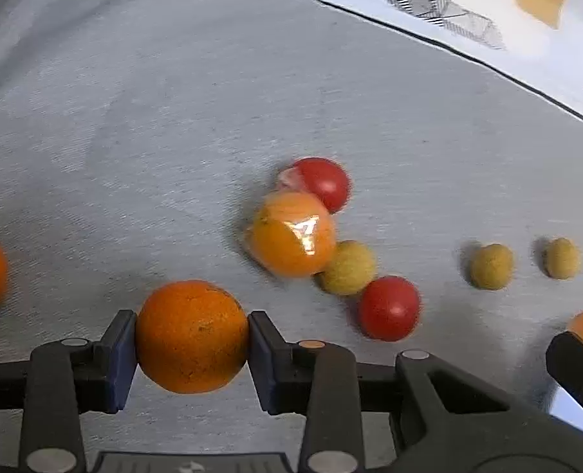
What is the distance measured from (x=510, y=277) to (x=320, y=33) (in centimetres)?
20.6

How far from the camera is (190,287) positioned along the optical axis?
14.3 centimetres

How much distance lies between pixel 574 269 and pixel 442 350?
12.4 centimetres

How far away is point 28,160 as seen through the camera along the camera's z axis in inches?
8.40

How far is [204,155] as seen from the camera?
0.813 feet

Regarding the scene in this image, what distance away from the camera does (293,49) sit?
30.1 centimetres

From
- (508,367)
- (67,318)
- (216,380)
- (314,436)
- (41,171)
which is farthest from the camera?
(508,367)

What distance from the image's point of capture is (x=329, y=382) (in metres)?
0.090

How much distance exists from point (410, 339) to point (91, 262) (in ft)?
0.540

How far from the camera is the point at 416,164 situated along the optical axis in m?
0.295

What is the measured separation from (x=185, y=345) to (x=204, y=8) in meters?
0.244

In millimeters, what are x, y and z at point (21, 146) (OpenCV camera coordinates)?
(-137, -46, 215)

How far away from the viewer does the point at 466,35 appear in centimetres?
37.6

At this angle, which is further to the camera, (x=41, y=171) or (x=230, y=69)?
(x=230, y=69)

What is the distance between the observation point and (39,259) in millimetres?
198

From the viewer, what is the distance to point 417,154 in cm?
29.8

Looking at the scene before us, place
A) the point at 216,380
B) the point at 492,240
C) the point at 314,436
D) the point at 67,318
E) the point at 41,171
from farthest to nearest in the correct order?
1. the point at 492,240
2. the point at 41,171
3. the point at 67,318
4. the point at 216,380
5. the point at 314,436

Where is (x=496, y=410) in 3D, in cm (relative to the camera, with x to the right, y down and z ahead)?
(4.0, 3.3, 8.0)

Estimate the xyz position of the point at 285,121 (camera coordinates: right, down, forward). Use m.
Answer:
(-0.003, -0.067, 0.274)

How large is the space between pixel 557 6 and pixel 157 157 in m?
0.461

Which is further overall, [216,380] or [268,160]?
[268,160]

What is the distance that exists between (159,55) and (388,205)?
16.2cm

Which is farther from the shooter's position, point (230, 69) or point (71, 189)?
point (230, 69)
